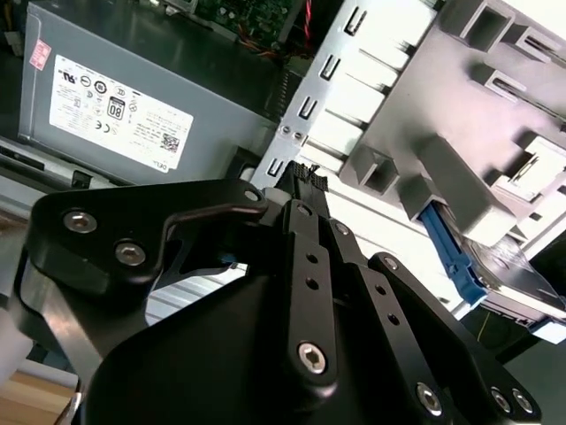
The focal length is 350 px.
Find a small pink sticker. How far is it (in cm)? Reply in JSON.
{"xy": [40, 54], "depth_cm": 18.3}
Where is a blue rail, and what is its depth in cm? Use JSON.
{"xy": [446, 247], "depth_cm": 30.7}
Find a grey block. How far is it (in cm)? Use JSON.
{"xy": [455, 182], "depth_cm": 28.5}
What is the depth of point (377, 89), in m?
0.335
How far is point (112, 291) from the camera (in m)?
0.066
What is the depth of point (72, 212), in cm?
7.3
